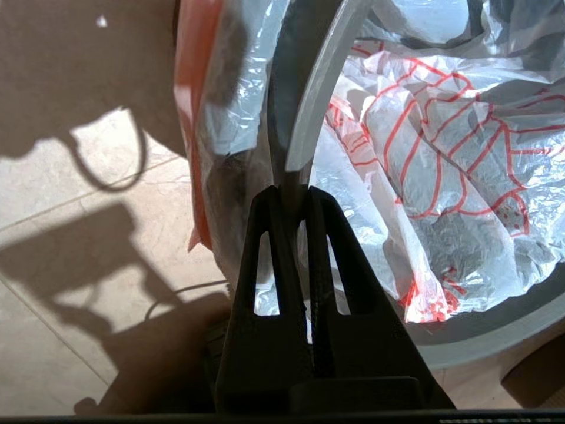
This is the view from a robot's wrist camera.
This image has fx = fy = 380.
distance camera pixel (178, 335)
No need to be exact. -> 22 in
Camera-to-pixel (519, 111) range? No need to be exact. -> 9 in
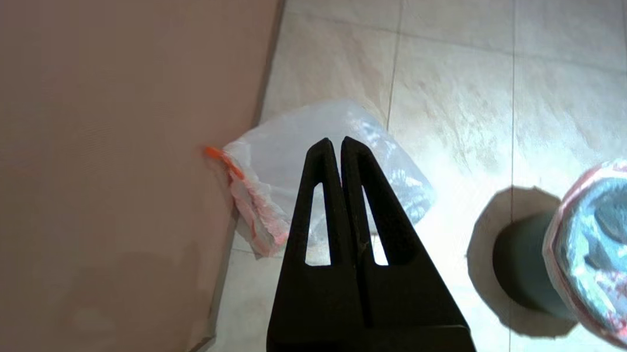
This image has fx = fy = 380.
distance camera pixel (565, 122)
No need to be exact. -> 36 in
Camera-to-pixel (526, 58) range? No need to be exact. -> 37 in
